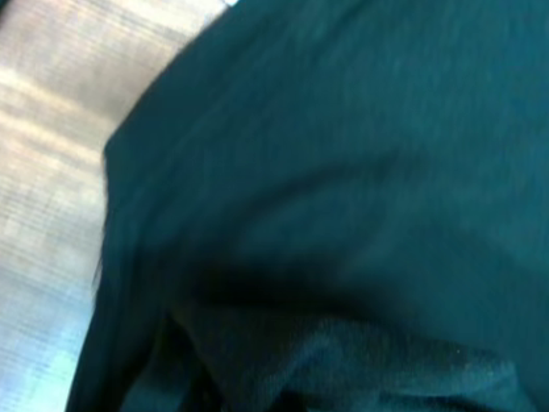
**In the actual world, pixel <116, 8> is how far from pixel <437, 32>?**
12.2 cm

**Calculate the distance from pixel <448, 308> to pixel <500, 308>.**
2.3 cm

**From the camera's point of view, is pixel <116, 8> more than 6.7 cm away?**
yep

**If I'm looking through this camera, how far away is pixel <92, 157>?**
16.2 cm

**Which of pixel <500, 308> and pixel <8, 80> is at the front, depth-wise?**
pixel <8, 80>

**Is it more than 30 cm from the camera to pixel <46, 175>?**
nope

